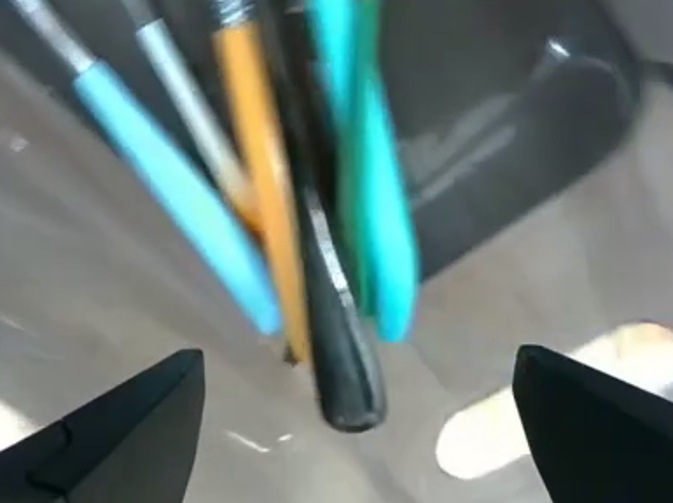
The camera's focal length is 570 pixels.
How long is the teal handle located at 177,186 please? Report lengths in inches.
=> 3
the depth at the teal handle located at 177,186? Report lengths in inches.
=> 6
